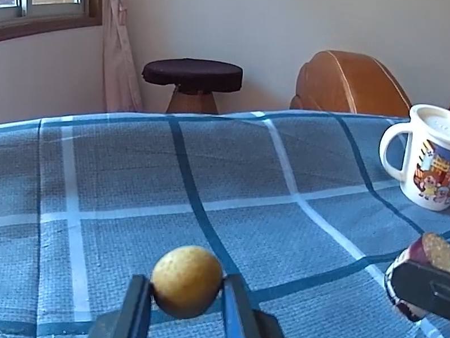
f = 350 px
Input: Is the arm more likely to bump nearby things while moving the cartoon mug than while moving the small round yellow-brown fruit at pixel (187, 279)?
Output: Yes.
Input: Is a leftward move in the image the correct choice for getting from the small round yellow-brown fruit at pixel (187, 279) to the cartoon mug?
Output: No.
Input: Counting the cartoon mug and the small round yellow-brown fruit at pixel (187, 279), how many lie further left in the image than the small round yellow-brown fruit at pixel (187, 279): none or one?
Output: None.
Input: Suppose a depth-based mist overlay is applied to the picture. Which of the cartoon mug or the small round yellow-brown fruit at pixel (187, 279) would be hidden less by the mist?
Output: The small round yellow-brown fruit.
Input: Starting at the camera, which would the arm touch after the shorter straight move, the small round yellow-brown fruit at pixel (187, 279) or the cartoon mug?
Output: The small round yellow-brown fruit.
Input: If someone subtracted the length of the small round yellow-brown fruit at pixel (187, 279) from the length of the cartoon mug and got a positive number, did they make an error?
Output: No.
